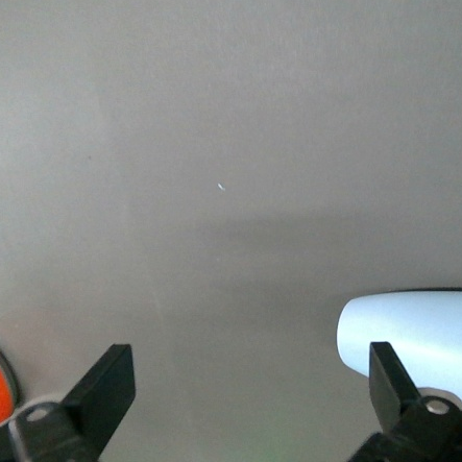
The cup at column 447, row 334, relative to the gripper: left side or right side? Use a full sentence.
The cup at column 447, row 334 lies to the gripper's right.
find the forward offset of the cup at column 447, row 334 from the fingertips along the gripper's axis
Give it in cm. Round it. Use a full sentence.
Counting only the direction the gripper points, the cup at column 447, row 334 is ahead of the jaw tips by 9 cm.
